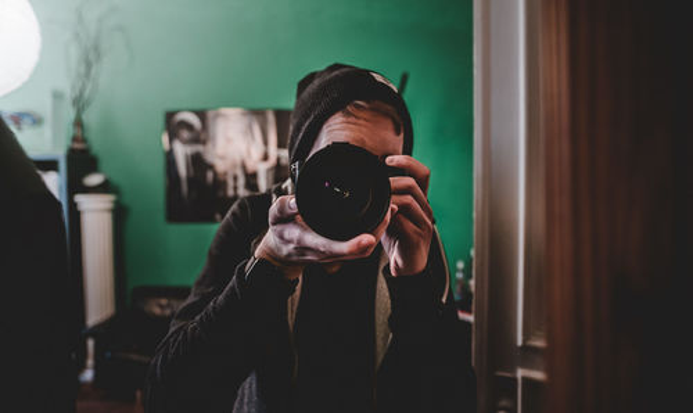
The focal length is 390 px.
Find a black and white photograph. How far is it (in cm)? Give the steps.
Location: (222, 158)
Endpoints: (167, 190), (290, 114)
Apparent span = sqrt((290 - 167)**2 + (190 - 114)**2) = 145 px
Physical span ~ 58.9 cm
Distance = focal length * physical span / apparent span = 390 * 58.9 / 145 = 158.4 cm
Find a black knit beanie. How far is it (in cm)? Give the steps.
Location: (337, 99)
Endpoints: (291, 115), (395, 90)
Apparent span = sqrt((395 - 291)**2 + (115 - 90)**2) = 107 px
Physical span ~ 16.1 cm
Distance = focal length * physical span / apparent span = 390 * 16.1 / 107 = 58.7 cm
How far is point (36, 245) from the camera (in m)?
0.380
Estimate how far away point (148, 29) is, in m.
1.616
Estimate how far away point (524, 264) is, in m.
0.721
